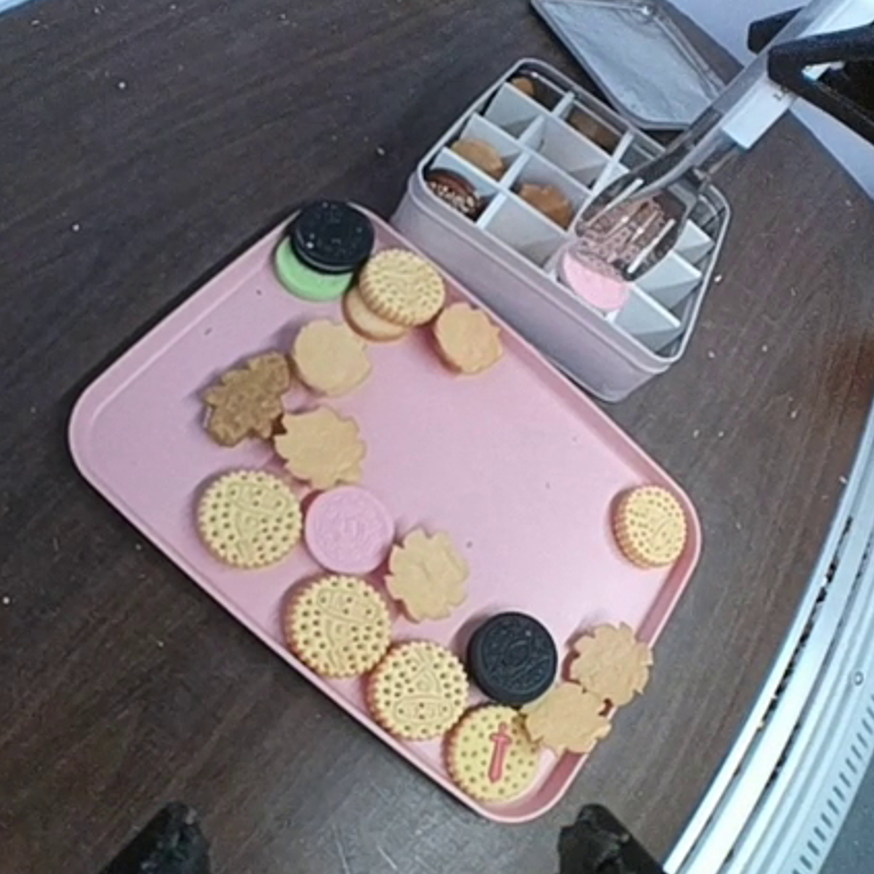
Input: To end up at the pale pink round cookie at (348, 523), should the pink tray at (498, 459) be nudged left or right? Return JSON.
Output: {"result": "left"}
Input: Is the gripper to the right or left of the grey divided box at (554, 135) in the image? Return JSON.
Output: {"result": "left"}
Input: Image-space vertical direction needed to move the pink tray at (498, 459) onto the grey divided box at (554, 135): up or down? Return JSON.
Output: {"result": "up"}
Input: Take the grey divided box at (554, 135) as the reference point: in the frame, is the pale pink round cookie up or down from it? Return JSON.
Output: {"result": "down"}
